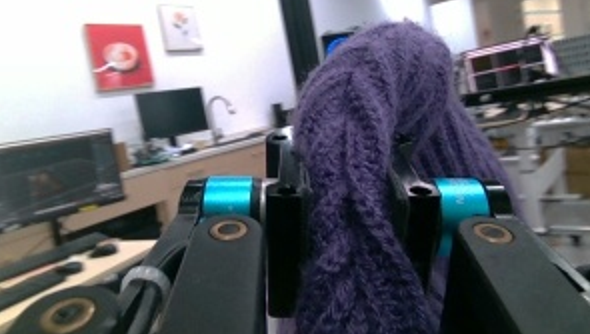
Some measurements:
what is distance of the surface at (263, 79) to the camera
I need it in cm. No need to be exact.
438 centimetres

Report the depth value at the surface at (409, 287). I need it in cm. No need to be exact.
8 centimetres

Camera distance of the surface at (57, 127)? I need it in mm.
2890 millimetres

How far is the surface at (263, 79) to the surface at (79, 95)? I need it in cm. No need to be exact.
186 centimetres

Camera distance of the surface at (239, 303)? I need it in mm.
59 millimetres

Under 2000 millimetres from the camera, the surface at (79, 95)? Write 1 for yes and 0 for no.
0

